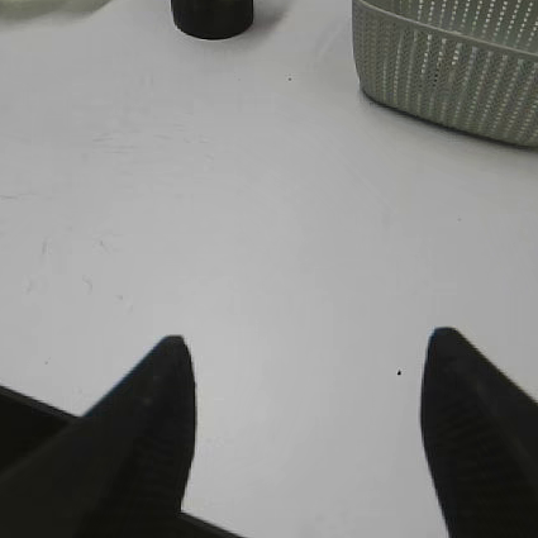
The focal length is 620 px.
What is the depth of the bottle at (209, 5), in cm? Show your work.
Actual size ≈ 7.2 cm
Edges: (172, 5), (252, 5)
Size in the image = 252 - 172 = 80 px
Depth = focal length × actual size / size in the image = 620 × 7.2 / 80 = 55.8 cm
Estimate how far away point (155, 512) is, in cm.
9.3
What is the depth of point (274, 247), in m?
0.42
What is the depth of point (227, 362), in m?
0.37
